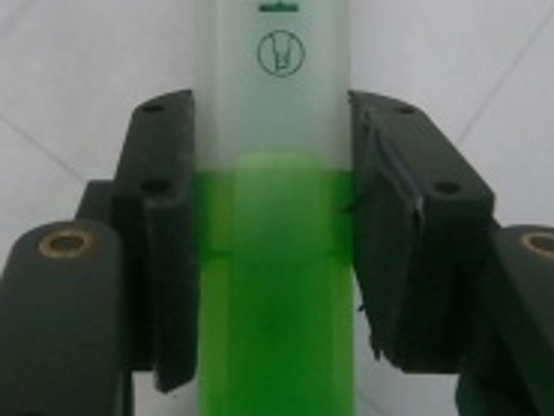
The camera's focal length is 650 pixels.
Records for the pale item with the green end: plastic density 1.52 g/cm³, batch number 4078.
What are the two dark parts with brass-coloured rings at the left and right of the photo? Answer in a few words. Gripper fingers
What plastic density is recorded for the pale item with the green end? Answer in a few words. 1.52 g/cm³
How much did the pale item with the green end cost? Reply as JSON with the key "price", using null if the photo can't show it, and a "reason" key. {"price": null, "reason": "The photo does not show what it cost."}
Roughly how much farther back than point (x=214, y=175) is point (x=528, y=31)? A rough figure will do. 6cm
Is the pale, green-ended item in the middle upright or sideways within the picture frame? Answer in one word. Upright
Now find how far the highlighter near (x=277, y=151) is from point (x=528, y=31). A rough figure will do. 8cm
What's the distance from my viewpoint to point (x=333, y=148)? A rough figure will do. 9cm
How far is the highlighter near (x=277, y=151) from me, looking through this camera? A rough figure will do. 9cm
